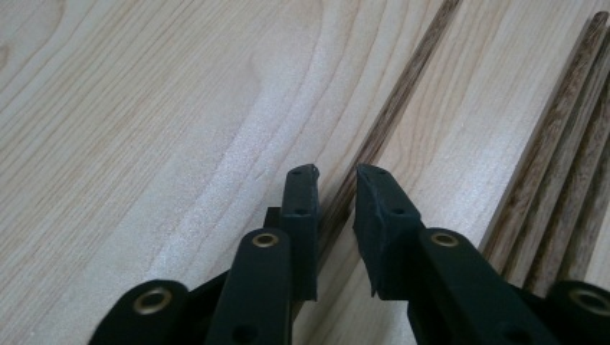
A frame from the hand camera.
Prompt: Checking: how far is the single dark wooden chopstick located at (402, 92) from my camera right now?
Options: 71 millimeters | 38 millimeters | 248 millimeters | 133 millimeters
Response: 133 millimeters

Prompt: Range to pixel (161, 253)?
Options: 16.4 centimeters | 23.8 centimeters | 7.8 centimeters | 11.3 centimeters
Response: 11.3 centimeters

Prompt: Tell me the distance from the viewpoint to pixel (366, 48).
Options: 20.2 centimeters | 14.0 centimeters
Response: 14.0 centimeters

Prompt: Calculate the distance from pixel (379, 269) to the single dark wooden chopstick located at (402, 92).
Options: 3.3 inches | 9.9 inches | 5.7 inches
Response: 3.3 inches

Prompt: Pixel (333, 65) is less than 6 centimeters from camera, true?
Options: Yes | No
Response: No

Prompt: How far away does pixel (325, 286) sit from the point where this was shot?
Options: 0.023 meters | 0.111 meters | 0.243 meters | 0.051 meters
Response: 0.111 meters

